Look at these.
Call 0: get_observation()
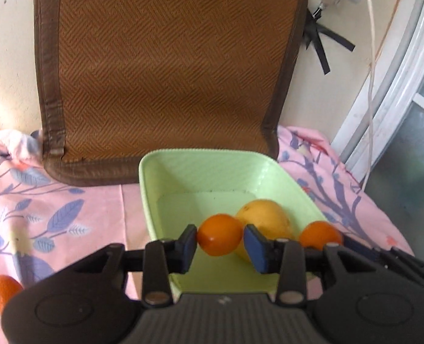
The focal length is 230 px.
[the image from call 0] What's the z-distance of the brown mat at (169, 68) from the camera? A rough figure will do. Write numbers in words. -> Two hundred seventy-four millimetres.
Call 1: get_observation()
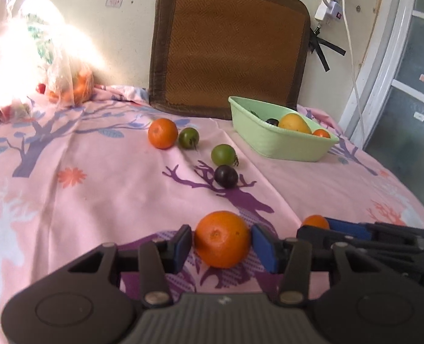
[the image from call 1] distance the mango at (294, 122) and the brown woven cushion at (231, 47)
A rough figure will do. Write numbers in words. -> Two hundred forty-three millimetres.
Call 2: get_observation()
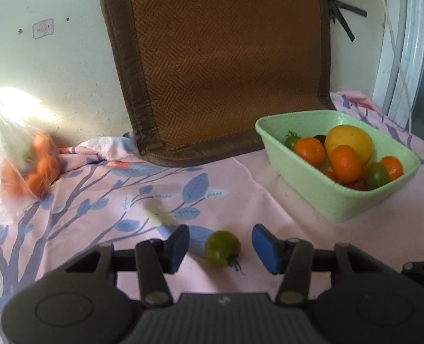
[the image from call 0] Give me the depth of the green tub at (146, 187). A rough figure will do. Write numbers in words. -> One hundred ninety-seven millimetres.
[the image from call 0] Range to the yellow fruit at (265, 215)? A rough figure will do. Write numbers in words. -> One hundred eighty-nine millimetres.
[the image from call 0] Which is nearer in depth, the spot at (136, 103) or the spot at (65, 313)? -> The spot at (65, 313).
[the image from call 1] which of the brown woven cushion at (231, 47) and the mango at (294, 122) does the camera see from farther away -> The brown woven cushion.
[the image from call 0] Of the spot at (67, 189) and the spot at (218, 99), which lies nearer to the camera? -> The spot at (67, 189).
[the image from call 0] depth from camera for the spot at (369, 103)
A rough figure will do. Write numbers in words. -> Three hundred six millimetres.
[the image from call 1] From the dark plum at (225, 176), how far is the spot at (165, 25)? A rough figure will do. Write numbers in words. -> Three hundred seventy millimetres.
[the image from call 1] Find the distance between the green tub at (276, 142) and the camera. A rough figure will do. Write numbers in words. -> Three hundred fifteen millimetres.
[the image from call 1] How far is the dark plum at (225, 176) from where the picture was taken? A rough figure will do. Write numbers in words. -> Two hundred thirty-four millimetres.
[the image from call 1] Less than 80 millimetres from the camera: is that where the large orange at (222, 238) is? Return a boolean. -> False
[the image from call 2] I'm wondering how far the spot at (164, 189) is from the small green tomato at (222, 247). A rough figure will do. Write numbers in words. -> One hundred fourteen millimetres.
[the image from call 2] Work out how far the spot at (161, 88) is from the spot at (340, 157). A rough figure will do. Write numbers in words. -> Two hundred fifty-five millimetres.
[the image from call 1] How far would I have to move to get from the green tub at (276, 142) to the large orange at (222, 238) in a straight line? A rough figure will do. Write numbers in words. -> Two hundred fifteen millimetres.
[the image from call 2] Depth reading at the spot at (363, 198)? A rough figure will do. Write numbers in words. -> One hundred fifty-five millimetres.
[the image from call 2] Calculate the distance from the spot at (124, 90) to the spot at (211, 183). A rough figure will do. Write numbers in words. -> One hundred eighty-seven millimetres.
